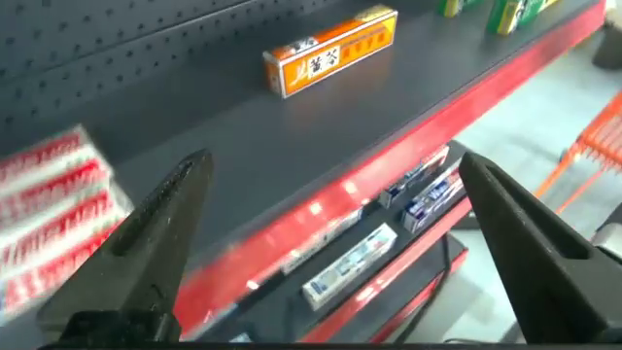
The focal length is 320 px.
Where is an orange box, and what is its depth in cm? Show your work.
Pixel: (312, 58)
Endpoints: (326, 31), (341, 68)
Span in pixels = √((341 − 326)² + (68 − 31)²) = 40 px
True span ≈ 4.6 cm
Distance from the camera = focal length × true span ÷ span in pixels = 320 × 4.6 ÷ 40 = 36.8 cm
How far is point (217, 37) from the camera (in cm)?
45.7
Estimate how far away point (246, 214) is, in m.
0.257
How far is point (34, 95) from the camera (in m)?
0.347
